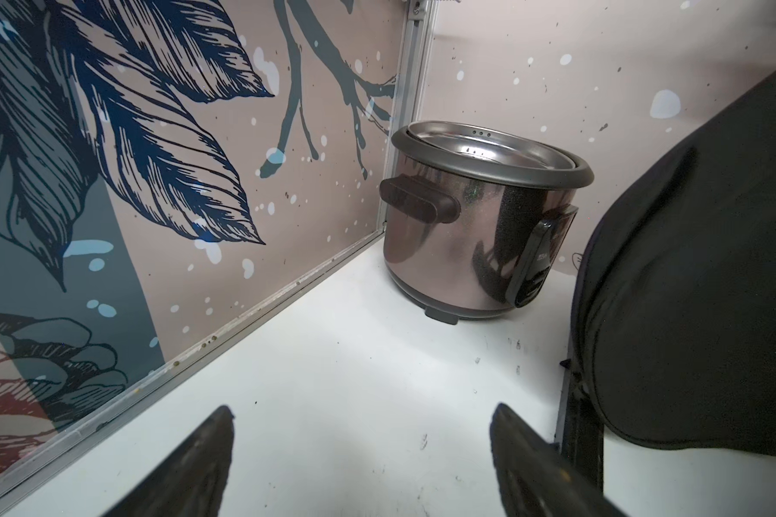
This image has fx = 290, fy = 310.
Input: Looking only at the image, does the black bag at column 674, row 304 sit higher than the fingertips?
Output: Yes.
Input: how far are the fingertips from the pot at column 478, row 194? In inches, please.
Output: 8.4 in, roughly.
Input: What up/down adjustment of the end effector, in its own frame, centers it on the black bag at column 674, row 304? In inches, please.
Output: The gripper should go 1.0 in down.
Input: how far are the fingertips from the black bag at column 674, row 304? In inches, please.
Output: 9.0 in, roughly.
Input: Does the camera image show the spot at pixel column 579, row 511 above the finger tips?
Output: No.
